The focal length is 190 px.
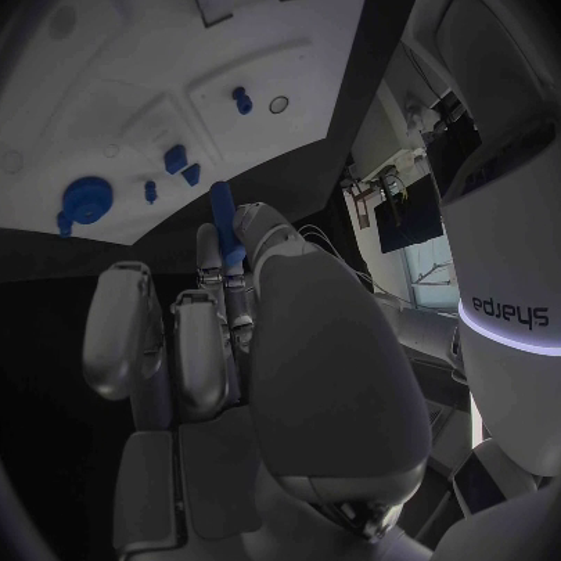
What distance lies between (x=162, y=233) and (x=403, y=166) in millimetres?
1389

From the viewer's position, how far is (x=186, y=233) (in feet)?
1.24

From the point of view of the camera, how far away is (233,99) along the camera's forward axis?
5.61 inches

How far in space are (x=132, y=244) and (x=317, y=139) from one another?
36.7 cm

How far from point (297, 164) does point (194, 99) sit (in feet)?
0.77

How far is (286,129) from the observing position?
219 millimetres

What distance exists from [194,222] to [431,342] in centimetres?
60.0

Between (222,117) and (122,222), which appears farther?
(122,222)

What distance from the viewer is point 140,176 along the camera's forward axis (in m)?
0.17

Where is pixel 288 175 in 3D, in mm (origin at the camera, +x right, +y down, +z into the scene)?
(18, -171, 356)

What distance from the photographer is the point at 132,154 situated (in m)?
0.14

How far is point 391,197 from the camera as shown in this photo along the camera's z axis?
1165 mm

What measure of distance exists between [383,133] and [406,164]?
8.82 inches

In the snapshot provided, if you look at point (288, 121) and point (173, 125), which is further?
point (288, 121)

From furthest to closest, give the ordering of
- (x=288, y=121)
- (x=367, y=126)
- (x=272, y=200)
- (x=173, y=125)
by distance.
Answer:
(x=367, y=126)
(x=272, y=200)
(x=288, y=121)
(x=173, y=125)

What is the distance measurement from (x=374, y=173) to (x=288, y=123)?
1271mm

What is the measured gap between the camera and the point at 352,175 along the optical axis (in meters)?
1.74

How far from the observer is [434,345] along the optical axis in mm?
364

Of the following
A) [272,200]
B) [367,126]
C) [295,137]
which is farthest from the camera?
[367,126]

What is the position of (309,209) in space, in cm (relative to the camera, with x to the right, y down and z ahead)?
(10.5, -20.3, 64.8)

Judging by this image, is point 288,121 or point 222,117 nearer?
point 222,117

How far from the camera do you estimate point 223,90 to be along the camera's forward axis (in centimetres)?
13.0

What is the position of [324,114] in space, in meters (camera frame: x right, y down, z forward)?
(0.063, -0.186, 0.219)
